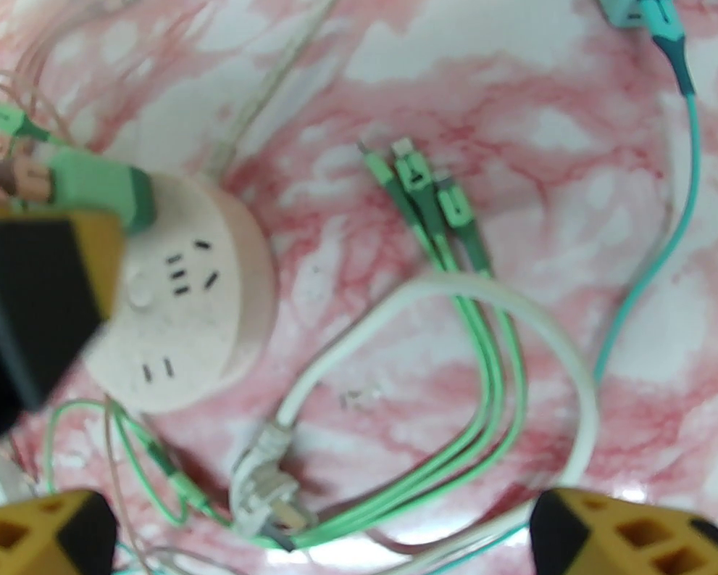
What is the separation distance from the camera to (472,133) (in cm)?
17.0

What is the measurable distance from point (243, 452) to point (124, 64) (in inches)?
8.28

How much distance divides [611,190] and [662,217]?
0.90 inches

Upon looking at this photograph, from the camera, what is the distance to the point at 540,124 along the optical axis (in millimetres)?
162

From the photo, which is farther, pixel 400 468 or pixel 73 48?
pixel 73 48

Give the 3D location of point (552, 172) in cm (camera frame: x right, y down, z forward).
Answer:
(7.1, -4.1, 16.2)

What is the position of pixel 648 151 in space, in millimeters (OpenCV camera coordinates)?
(109, -50, 150)

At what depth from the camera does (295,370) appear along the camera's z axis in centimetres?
19.4

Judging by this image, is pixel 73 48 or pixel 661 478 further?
pixel 73 48

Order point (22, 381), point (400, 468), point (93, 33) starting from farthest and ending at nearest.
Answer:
1. point (93, 33)
2. point (400, 468)
3. point (22, 381)

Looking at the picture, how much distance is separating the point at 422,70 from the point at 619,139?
0.08 m

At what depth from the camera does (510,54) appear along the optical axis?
164mm

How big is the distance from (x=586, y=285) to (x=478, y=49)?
0.10 m

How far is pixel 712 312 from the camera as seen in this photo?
0.14 metres

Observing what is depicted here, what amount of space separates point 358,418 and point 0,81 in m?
0.35

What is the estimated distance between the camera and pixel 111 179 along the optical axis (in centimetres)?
15.1

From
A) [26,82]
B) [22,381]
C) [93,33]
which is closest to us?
[22,381]

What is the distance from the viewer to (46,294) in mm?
109

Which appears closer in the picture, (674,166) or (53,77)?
(674,166)

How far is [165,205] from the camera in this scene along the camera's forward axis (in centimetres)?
17.3

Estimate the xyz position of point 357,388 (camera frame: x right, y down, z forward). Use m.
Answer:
(0.000, 0.039, 0.185)

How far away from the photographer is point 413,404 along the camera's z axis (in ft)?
0.59

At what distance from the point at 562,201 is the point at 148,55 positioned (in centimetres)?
21.2
